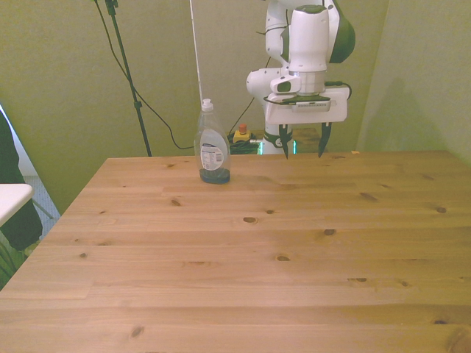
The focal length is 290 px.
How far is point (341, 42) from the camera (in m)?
0.679
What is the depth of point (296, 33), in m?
0.614
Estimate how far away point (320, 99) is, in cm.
68.4
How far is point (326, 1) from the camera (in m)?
0.742
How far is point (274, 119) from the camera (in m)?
0.708
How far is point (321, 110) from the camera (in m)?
0.696
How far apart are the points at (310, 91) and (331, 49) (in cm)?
13.3
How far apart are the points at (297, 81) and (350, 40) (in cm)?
17.6
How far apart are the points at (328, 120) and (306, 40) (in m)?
0.198
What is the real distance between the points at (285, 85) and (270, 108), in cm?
6.4
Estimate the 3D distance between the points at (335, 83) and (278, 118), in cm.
15.5
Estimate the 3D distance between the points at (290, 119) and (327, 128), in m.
0.101
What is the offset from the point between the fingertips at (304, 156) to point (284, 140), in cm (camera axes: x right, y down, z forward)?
-5.9, -4.0, -3.2
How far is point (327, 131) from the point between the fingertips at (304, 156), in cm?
9.0
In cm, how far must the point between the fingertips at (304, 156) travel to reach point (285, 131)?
9.4
